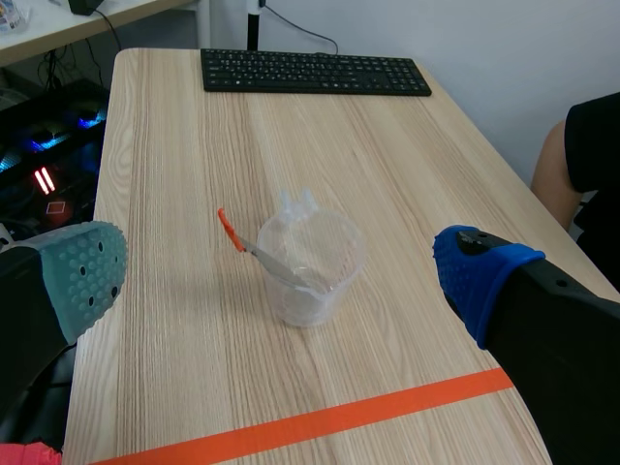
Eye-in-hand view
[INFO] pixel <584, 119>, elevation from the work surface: 9 cm
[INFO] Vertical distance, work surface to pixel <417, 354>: 0 cm
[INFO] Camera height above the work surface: 34 cm
